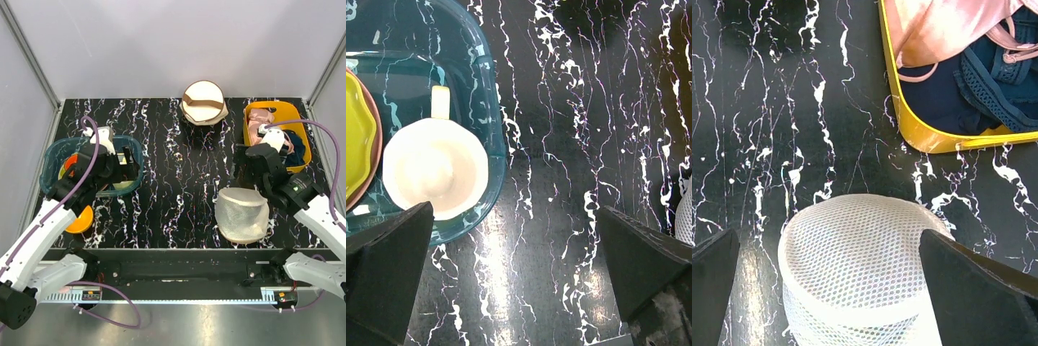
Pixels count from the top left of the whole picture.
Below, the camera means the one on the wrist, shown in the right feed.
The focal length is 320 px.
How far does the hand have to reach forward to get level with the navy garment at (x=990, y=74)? 221 millimeters forward.
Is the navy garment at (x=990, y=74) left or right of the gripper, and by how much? 166 millimeters to the right, roughly.
